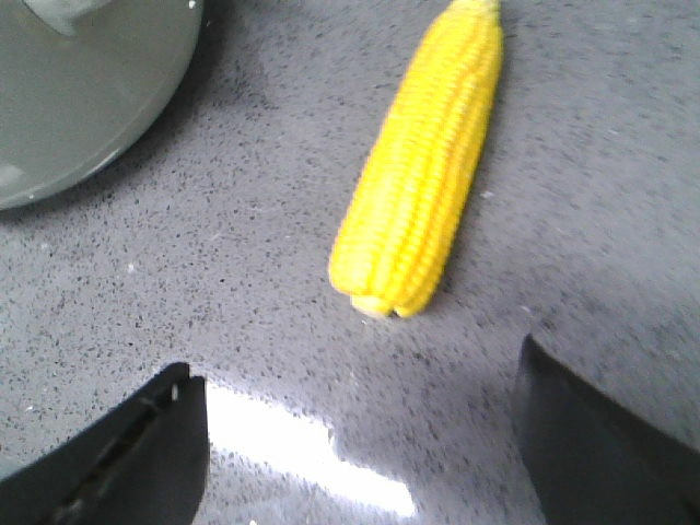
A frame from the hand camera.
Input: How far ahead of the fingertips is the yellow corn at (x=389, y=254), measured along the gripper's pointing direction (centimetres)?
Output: 12.2 centimeters
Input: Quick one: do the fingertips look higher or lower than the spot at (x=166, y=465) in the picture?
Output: higher
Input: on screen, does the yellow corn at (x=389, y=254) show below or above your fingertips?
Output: above
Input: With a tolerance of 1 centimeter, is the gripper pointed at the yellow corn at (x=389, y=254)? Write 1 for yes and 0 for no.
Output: 0
